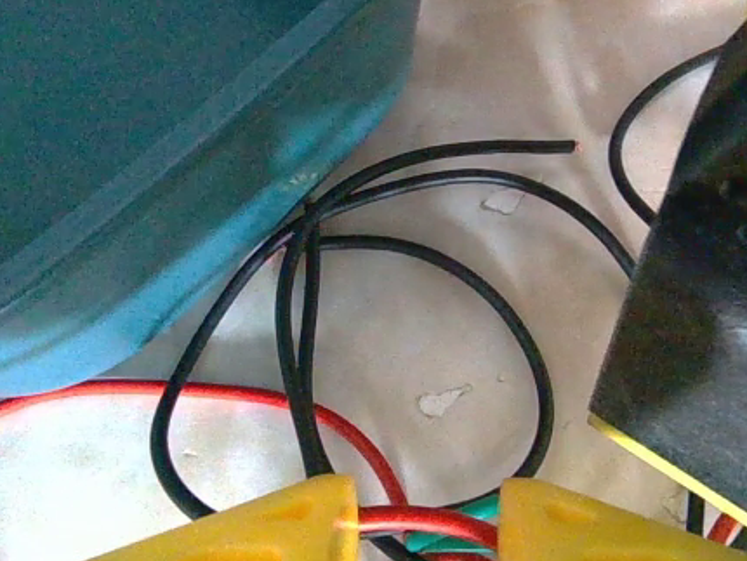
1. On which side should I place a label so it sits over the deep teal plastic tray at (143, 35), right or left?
Left
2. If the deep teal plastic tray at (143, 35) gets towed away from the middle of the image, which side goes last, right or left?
Right
